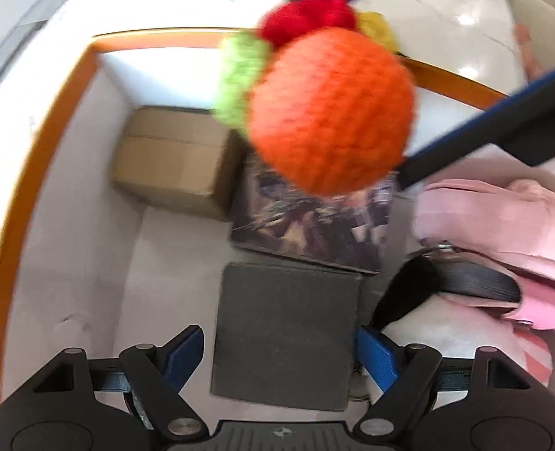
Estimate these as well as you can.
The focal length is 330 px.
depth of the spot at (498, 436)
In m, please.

It's about 0.044 m away.

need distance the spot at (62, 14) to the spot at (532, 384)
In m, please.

~0.507 m

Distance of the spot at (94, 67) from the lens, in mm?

Around 163 mm.

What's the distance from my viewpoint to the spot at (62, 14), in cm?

Depth: 27.9 cm.

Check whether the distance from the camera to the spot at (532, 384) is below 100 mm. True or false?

true

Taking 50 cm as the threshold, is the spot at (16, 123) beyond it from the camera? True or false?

false

